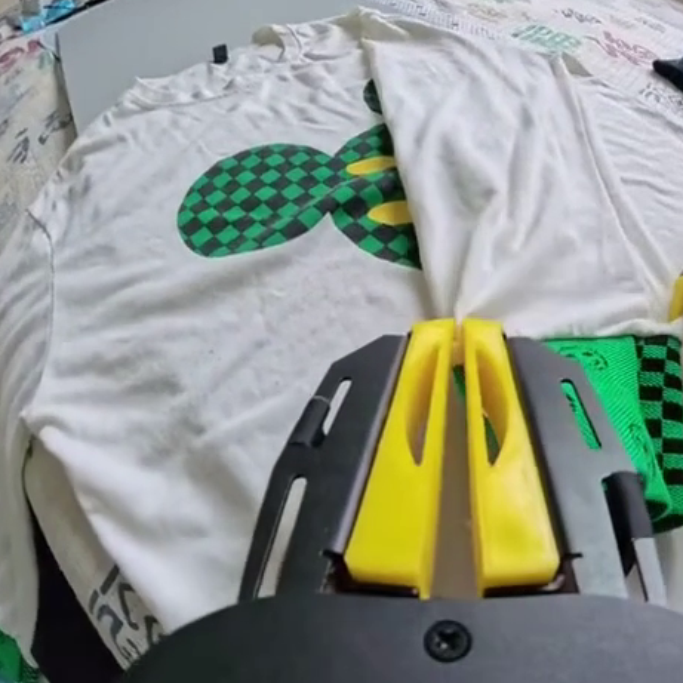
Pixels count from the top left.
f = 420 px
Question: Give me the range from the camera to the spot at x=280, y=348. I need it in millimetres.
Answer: 331 mm.

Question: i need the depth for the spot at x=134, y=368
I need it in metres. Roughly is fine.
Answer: Roughly 0.35 m from the viewpoint.

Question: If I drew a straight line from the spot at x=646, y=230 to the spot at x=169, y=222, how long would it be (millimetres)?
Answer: Roughly 514 mm in a straight line.

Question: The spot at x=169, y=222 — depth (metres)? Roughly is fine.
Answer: Maybe 0.42 m.

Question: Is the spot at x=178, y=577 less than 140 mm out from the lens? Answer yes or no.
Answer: No.

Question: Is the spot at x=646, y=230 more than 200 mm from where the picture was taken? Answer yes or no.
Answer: Yes.

